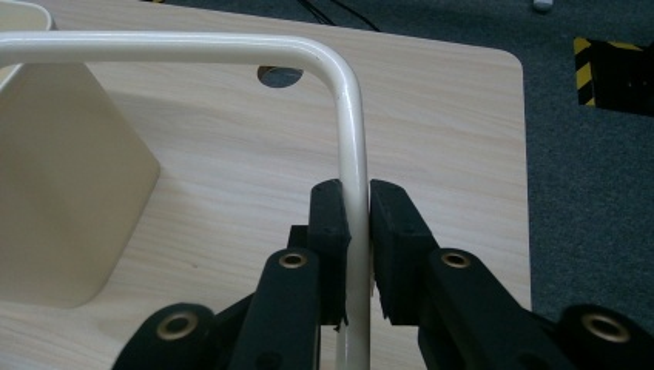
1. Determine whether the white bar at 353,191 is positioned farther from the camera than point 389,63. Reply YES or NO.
NO.
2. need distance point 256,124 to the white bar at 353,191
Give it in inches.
Somewhere around 10.0 inches.
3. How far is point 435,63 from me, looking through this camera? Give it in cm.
Point 435,63 sits about 35.8 centimeters away.
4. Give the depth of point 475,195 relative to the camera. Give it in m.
I'd say 0.283 meters.
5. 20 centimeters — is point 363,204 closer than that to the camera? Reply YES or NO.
YES.
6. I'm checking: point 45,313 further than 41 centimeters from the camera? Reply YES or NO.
NO.
